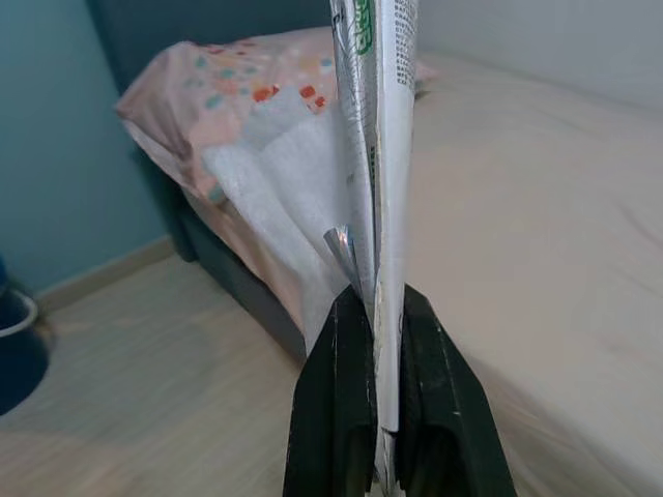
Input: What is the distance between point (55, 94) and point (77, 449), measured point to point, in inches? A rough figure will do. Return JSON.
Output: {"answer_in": 30}
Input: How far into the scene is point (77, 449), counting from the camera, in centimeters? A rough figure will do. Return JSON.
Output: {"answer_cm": 87}
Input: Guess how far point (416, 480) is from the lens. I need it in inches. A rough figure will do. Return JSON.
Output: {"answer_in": 3}
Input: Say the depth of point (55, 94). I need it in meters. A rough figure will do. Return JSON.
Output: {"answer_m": 0.91}
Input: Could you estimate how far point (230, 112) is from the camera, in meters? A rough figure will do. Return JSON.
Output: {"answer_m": 0.80}
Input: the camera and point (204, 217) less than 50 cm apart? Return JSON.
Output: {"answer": false}
